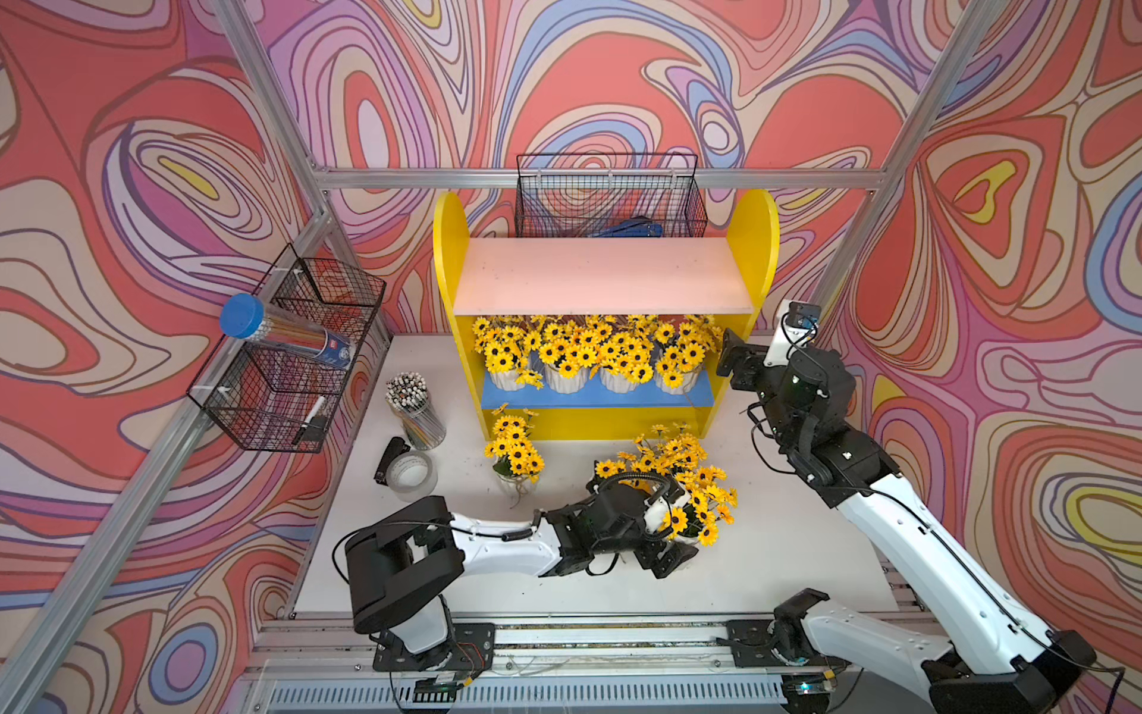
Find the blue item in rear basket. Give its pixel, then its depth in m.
(643, 226), 0.896 m
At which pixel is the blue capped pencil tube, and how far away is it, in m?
(248, 318), 0.625 m
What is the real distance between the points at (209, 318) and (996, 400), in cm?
122.9
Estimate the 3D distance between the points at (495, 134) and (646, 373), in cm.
56.3
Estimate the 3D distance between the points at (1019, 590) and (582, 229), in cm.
100.9
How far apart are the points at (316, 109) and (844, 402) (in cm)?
100.3
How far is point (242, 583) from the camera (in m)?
0.737
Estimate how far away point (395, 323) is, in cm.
122.9
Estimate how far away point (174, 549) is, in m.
0.609
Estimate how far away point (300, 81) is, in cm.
78.5
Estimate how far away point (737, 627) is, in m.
0.764
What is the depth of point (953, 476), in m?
0.766
